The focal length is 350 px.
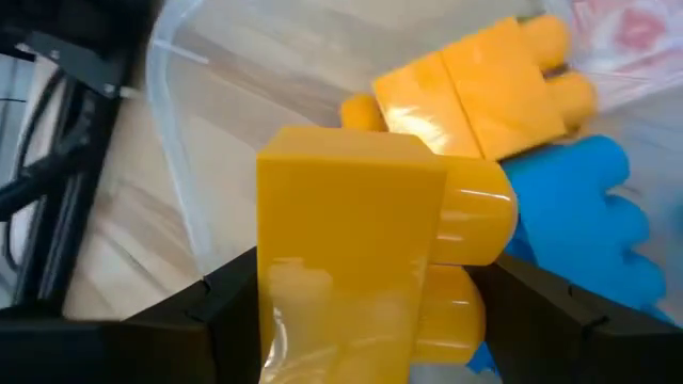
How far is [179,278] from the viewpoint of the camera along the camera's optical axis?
0.354 m

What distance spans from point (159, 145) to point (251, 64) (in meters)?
0.137

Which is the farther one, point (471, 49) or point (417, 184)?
point (471, 49)

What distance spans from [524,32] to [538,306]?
14.8 centimetres

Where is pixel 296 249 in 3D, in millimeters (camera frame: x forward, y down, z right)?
(74, 12, -10)

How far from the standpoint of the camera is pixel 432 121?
175 mm

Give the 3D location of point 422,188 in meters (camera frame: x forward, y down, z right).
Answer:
(0.070, -0.001, 0.016)

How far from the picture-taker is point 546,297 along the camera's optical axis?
6.9cm

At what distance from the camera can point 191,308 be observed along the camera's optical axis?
0.205 feet

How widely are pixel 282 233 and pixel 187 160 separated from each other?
30.6 cm

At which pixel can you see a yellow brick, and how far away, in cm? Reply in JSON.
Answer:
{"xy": [368, 240], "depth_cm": 7.4}

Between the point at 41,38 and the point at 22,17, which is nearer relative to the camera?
the point at 22,17

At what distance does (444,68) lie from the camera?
0.174 m

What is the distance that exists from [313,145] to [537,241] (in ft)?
0.428

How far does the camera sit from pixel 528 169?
0.516ft

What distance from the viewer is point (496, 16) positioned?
221 millimetres

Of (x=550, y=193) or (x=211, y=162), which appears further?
(x=211, y=162)

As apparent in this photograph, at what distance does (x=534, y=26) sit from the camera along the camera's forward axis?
169mm
